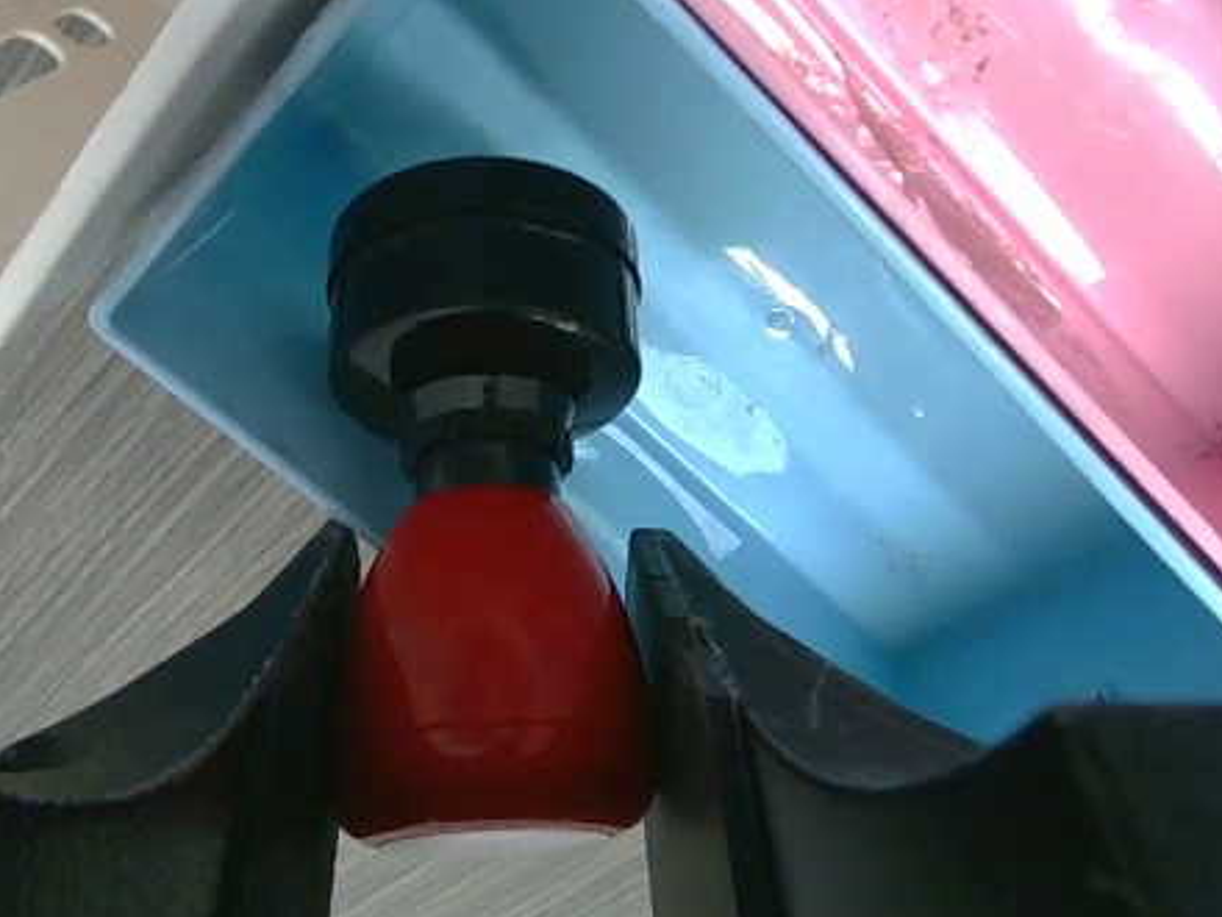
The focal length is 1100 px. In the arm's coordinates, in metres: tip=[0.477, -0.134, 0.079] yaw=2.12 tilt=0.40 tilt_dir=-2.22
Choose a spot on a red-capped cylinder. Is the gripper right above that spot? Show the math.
Red-capped cylinder: pixel (487, 676)
Where the gripper would land: (505, 534)
Gap right in the picture ≈ 0.005 m
Gap up in the picture ≈ 0.014 m (as if seen from straight overhead; perspective puts the point's pixel below the landing spot)
Picture right, in the arm's axes = (cos(yaw), sin(yaw)) = (cos(2.12), sin(2.12)) = (-0.522, 0.853)
Picture up, in the arm's axes = (-sin(yaw), cos(yaw)) = (-0.853, -0.522)
Move = gap right * picture right + gap up * picture up = 0.005 * (-0.522, 0.853) + 0.014 * (-0.853, -0.522) = (-0.015, -0.003) m
Target = tip + move = (0.477, -0.134) + (-0.015, -0.003) = (0.462, -0.137) m
Distance to move = sqrt((-0.015)^2 + (-0.003)^2) = 0.015 m
Lined up (within 0.02 m)? 0.015 < 0.02, so yes
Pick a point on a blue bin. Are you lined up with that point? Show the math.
Blue bin: pixel (890, 482)
Where the gripper would land: (505, 534)
Gap right in the picture ≈ 0.064 m
Gap up in the picture ≈ -0.023 m (as if seen from straight overhead; perspective puts the point's pixel above the landing spot)
Picture right, in the arm's axes = (cos(yaw), sin(yaw)) = (cos(2.12), sin(2.12)) = (-0.522, 0.853)
Picture up, in the arm's axes = (-sin(yaw), cos(yaw)) = (-0.853, -0.522)
Move = gap right * picture right + gap up * picture up = 0.064 * (-0.522, 0.853) + (-0.023) * (-0.853, -0.522) = (-0.014, 0.067) m
Target = tip + move = (0.477, -0.134) + (-0.014, 0.067) = (0.463, -0.067) m
Distance to move = sqrt((-0.014)^2 + 0.067^2) = 0.068 m
Lined up (within 0.02 m)? 0.068 >= 0.02, so no
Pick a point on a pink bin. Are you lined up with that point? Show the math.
Pink bin: pixel (1084, 62)
Where the gripper would land: (505, 534)
Gap right in the picture ≈ 0.080 m
Gap up in the picture ≈ 0.056 m
Picture right, in the arm's axes = (cos(yaw), sin(yaw)) = (cos(2.12), sin(2.12)) = (-0.522, 0.853)
Picture up, in the arm's axes = (-sin(yaw), cos(yaw)) = (-0.853, -0.522)
Move = gap right * picture right + gap up * picture up = 0.080 * (-0.522, 0.853) + 0.056 * (-0.853, -0.522) = (-0.090, 0.039) m
Target = tip + move = (0.477, -0.134) + (-0.090, 0.039) = (0.387, -0.095) m
Distance to move = sqrt((-0.090)^2 + 0.039^2) = 0.098 m
Lined up (within 0.02 m)? 0.098 >= 0.02, so no
